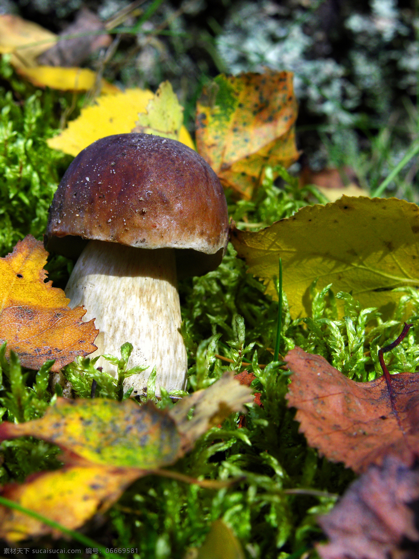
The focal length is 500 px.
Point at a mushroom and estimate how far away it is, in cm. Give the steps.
Location: (138, 245)
Edges: (136, 135), (141, 392)
Size in pixels = √((141 − 136)² + (392 − 135)²) = 257 px
Physical size ≈ 6.4 cm
Depth = focal length × physical size / size in pixels = 500 × 6.4 / 257 = 12.5 cm
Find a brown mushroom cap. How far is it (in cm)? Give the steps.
Location: (141, 202)
Edges: (57, 190), (226, 212)
Size in pixels = √((226 − 57)² + (212 − 190)²) = 170 px
Physical size ≈ 4.1 cm
Depth = focal length × physical size / size in pixels = 500 × 4.1 / 170 = 12.1 cm
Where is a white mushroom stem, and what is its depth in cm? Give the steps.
Location: (132, 310)
Edges: (96, 240), (173, 389)
Size in pixels = √((173 − 96)² + (389 − 240)²) = 168 px
Physical size ≈ 4.4 cm
Depth = focal length × physical size / size in pixels = 500 × 4.4 / 168 = 13.1 cm
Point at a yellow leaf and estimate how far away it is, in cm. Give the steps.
Location: (108, 121)
Edges: (47, 141), (184, 126)
Size in pixels = √((184 − 47)² + (141 − 126)²) = 138 px
Physical size ≈ 4.6 cm
Depth = focal length × physical size / size in pixels = 500 × 4.6 / 138 = 16.7 cm
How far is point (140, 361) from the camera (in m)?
0.125
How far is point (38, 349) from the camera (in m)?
0.111
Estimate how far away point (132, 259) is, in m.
0.133
